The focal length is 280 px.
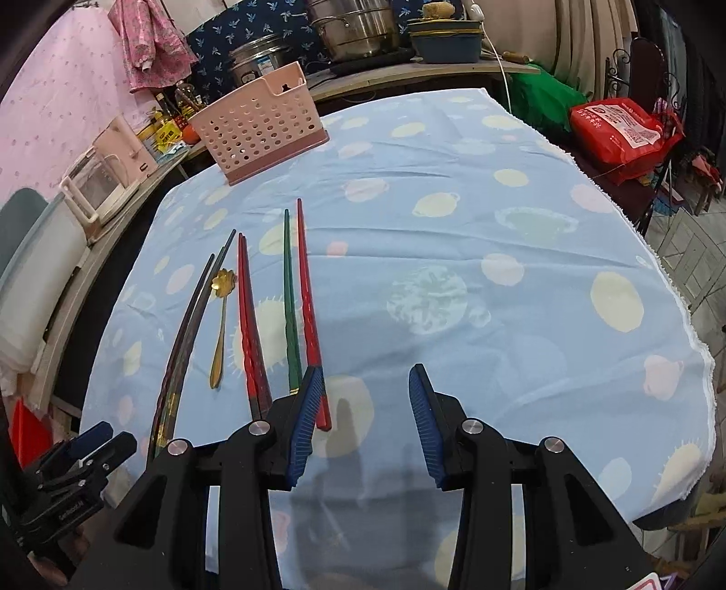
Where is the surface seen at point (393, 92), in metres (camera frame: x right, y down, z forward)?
(0.079, -0.598, 0.622)

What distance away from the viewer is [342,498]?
12.2 cm

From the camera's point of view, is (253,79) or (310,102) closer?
(310,102)

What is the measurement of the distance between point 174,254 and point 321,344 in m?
0.305

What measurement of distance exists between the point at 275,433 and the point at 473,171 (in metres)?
0.274

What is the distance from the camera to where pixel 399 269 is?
19.6 centimetres

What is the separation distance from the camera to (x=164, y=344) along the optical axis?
230 millimetres

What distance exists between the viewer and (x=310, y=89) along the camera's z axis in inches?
25.39

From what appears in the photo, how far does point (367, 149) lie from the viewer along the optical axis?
0.322 metres

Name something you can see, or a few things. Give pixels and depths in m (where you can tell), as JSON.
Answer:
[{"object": "holder", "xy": [261, 122], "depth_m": 0.333}, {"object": "red bag", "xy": [624, 129]}, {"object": "spoon", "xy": [221, 327], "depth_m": 0.217}, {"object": "red chopstick", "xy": [308, 309], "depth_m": 0.193}, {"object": "rice cooker", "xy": [261, 59]}]

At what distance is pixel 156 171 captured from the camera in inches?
22.42

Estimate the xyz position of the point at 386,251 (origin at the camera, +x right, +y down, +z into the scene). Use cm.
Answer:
(1.6, -4.0, 20.9)

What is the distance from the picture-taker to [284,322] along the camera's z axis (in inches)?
7.86

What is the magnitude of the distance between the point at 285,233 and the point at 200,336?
12.6 cm

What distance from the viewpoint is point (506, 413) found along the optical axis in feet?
0.410

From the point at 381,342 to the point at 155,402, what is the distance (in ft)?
0.696

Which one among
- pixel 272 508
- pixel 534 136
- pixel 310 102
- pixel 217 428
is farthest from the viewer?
pixel 310 102

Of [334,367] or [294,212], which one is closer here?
[334,367]
